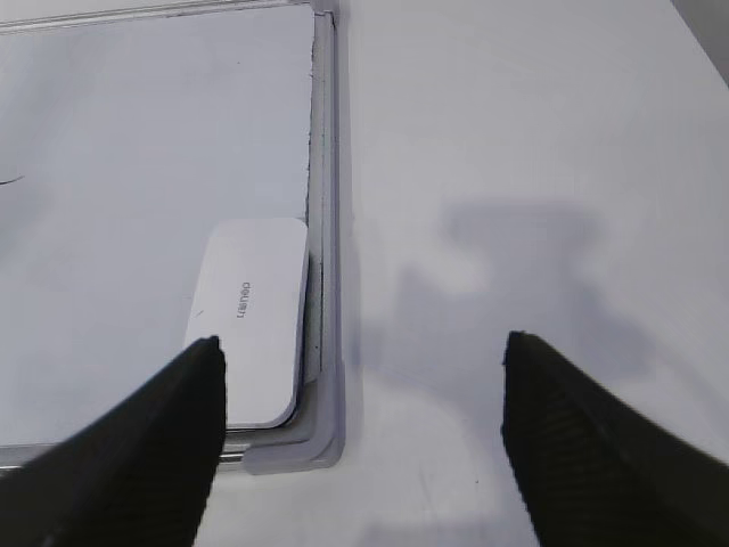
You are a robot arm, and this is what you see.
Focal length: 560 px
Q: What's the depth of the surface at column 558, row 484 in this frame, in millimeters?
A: 93
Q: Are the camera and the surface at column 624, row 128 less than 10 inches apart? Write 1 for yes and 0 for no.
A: 0
